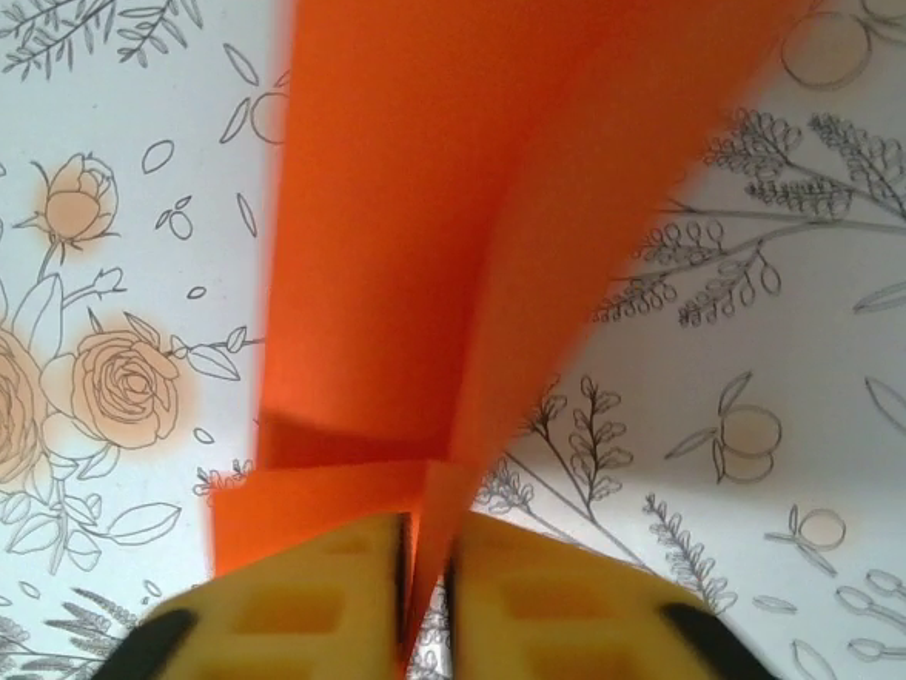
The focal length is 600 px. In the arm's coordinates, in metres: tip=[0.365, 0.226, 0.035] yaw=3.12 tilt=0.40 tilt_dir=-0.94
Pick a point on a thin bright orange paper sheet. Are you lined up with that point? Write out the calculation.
Thin bright orange paper sheet: at (499, 102)
Going straight down, the gripper lands at: (439, 509)
Offset right in the picture ≈ 0.011 m
Offset up in the picture ≈ 0.066 m
Picture right, in the arm's axes = (cos(yaw), sin(yaw)) = (cos(3.12), sin(3.12)) = (-1.000, 0.022)
Picture up, in the arm's axes = (-sin(yaw), cos(yaw)) = (-0.022, -1.000)
Move = offset right × picture right + offset up × picture up = 0.011 × (-1.000, 0.022) + 0.066 × (-0.022, -1.000) = (-0.012, -0.066) m
Goal = tip + move = (0.365, 0.226) + (-0.012, -0.066) = (0.353, 0.160) m
Length of the move = √((-0.012)² + (-0.066)²) = 0.067 m
Lined up (within 0.02 m)? 0.067 ≥ 0.02, so no
